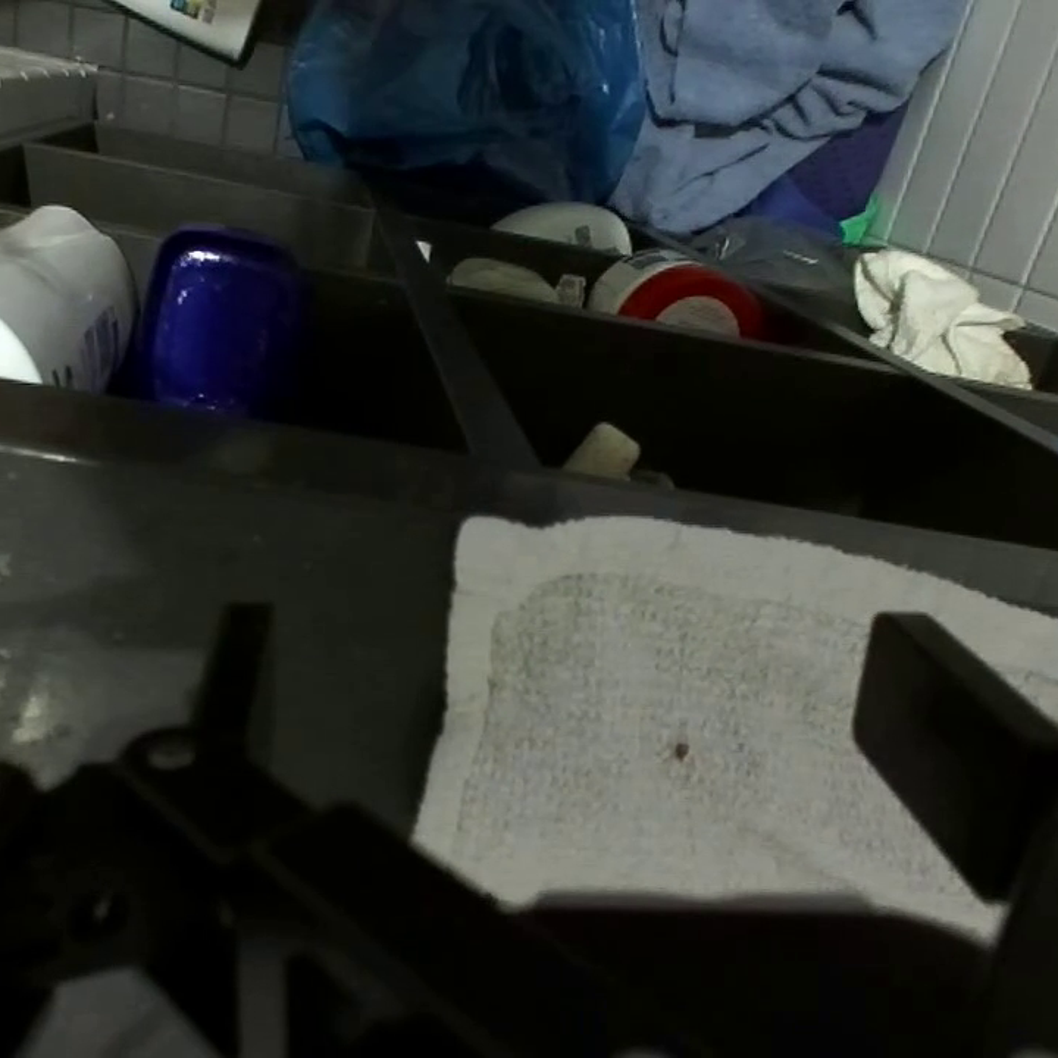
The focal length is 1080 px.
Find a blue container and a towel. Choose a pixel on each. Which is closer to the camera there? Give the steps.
Blue container: at (225, 310), depth ≈ 49.6 cm
Towel: at (930, 321), depth ≈ 74.5 cm
Depths: 49.6 < 74.5
Answer: blue container
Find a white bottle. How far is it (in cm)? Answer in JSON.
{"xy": [15, 310], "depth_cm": 34.2}
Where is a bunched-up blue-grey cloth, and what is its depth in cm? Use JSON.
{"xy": [773, 71], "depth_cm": 97.6}
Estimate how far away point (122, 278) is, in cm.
47.7
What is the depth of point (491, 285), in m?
0.698
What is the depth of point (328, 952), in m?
0.085
